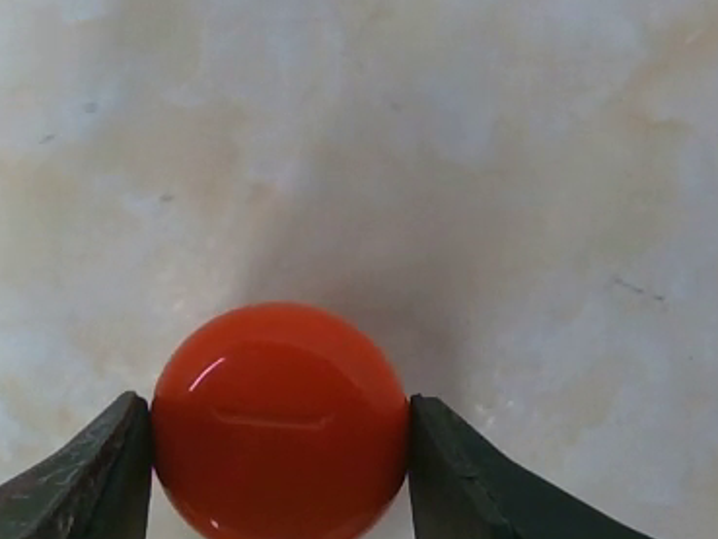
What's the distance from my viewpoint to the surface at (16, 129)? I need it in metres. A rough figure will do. approx. 0.17 m
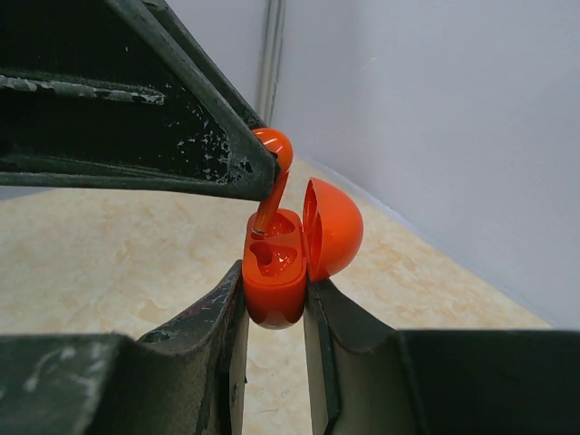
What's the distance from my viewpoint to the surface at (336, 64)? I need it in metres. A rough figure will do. approx. 0.71 m
